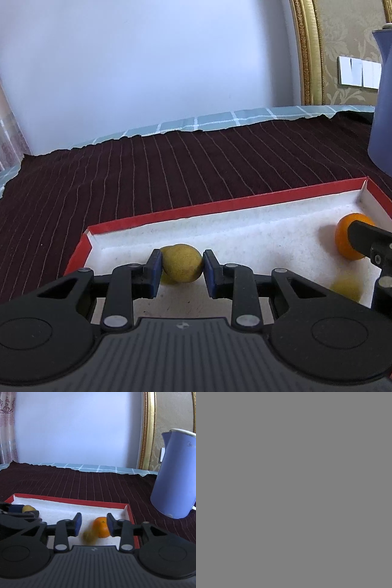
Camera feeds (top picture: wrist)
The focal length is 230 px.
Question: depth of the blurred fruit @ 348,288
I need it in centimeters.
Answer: 14.6cm.

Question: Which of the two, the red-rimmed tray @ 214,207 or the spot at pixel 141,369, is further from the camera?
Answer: The red-rimmed tray @ 214,207.

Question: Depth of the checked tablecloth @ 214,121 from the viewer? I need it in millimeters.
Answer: 490mm.

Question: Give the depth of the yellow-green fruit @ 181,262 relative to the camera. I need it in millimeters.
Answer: 134mm.

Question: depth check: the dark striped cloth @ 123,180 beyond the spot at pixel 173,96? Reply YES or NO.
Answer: NO.

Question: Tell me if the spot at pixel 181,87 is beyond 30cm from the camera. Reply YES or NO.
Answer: YES.

